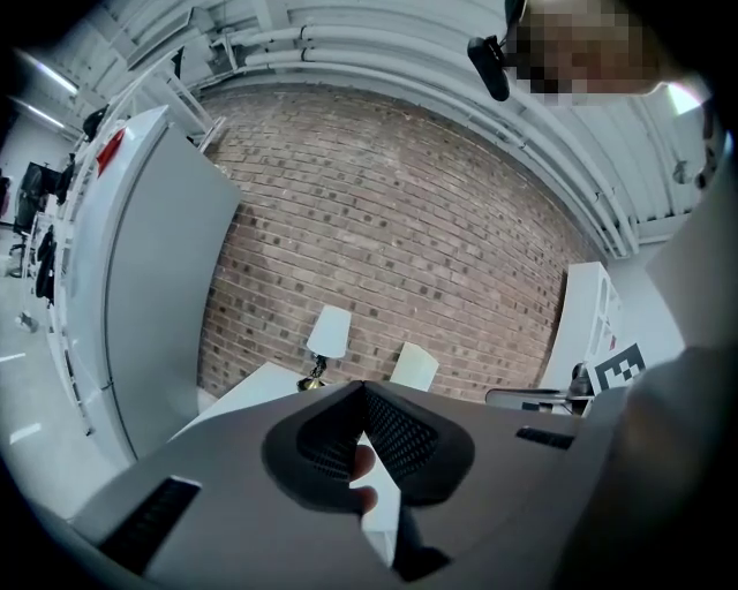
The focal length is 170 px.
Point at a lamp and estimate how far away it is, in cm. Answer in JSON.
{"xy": [326, 342], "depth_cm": 62.3}
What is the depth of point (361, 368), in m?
0.812
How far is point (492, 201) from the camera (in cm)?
85.9
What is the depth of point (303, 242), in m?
0.779
